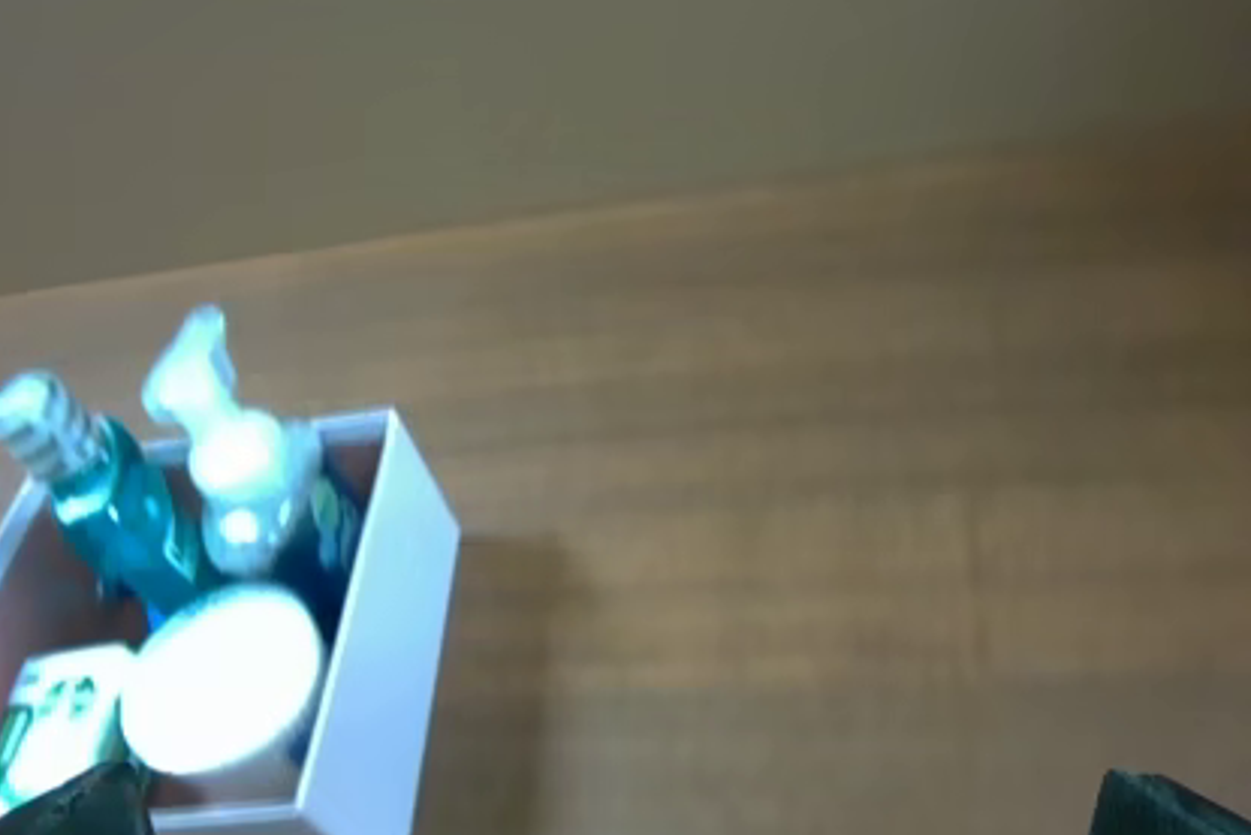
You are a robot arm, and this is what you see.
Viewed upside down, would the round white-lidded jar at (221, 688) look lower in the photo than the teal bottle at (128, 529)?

no

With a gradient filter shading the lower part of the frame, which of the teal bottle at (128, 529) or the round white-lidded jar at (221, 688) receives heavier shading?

the round white-lidded jar

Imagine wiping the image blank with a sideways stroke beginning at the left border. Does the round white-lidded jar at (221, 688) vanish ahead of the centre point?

yes

